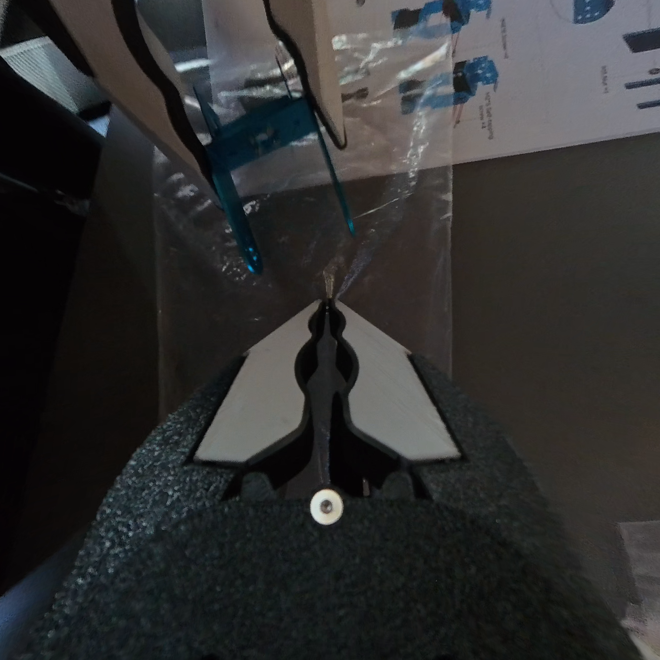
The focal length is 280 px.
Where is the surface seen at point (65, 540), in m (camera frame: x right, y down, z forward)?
(-0.172, 0.137, 0.180)

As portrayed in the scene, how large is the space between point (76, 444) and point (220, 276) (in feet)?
0.48

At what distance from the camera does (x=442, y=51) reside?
6.11 inches

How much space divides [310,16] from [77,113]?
1.194 ft

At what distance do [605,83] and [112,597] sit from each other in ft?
0.88

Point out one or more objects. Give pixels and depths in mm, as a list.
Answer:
- bag (403, 221): 159 mm
- bracket (257, 136): 136 mm

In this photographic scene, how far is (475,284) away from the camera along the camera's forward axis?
0.507ft

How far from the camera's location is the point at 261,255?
0.17 meters

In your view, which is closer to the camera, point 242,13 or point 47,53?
point 242,13

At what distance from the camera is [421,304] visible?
0.16 meters

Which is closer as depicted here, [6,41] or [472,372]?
[472,372]

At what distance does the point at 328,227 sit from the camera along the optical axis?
0.16 m

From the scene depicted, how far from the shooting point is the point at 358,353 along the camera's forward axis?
0.316 feet

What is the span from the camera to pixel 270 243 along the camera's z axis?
0.17 m

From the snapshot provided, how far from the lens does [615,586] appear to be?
146mm

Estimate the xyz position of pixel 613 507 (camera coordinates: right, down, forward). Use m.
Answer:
(0.149, 0.094, 0.146)

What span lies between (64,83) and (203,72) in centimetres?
28.0

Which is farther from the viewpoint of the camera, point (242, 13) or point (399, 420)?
point (242, 13)
